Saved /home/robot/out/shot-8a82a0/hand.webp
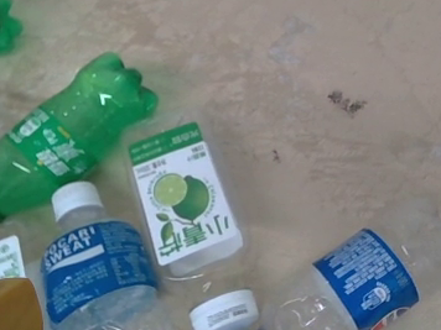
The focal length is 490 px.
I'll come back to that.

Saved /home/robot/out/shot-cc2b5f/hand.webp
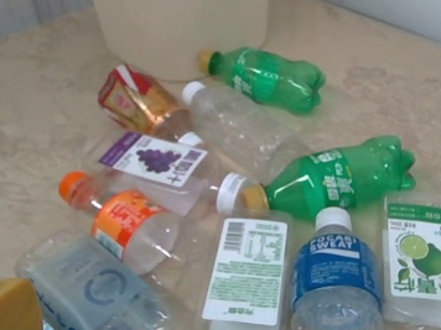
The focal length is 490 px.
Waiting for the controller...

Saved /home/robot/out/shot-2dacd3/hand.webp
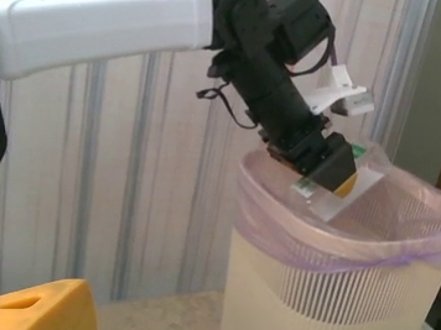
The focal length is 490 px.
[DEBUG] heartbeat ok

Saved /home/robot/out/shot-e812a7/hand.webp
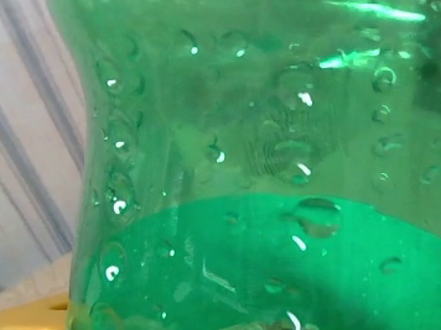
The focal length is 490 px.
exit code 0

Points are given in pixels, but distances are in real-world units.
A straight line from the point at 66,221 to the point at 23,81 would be 0.223 m long.
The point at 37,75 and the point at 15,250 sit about 0.258 m from each other.
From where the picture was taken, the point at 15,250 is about 0.744 m away.
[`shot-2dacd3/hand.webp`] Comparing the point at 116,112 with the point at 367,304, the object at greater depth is the point at 116,112.
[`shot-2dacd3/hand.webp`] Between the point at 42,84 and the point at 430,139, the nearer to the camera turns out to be the point at 42,84.
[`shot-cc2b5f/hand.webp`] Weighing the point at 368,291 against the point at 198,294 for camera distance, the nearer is the point at 368,291.
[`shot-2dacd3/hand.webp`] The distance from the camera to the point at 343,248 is 0.462 m.
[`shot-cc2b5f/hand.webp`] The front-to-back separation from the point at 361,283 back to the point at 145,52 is 0.298 m.
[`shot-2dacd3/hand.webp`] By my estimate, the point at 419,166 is 2.449 m from the camera.
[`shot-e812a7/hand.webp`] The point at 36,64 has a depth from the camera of 0.650 m.
